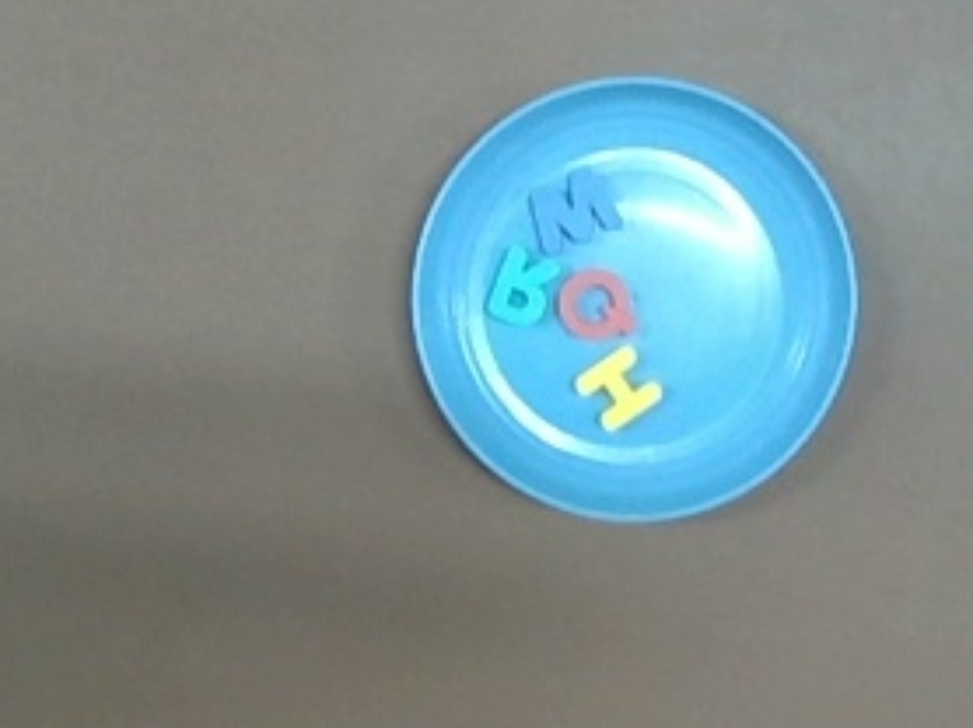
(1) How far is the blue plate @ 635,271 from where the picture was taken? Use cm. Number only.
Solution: 62
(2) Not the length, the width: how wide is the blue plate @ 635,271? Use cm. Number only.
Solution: 20
